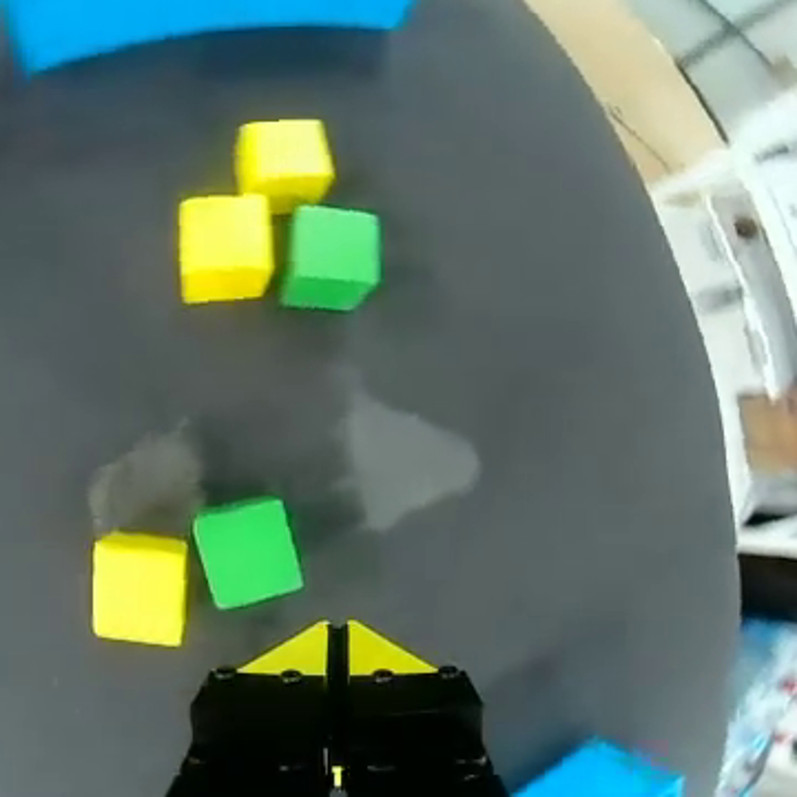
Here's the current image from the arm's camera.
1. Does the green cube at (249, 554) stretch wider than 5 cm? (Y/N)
N
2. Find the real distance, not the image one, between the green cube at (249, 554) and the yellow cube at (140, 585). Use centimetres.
3.7 cm
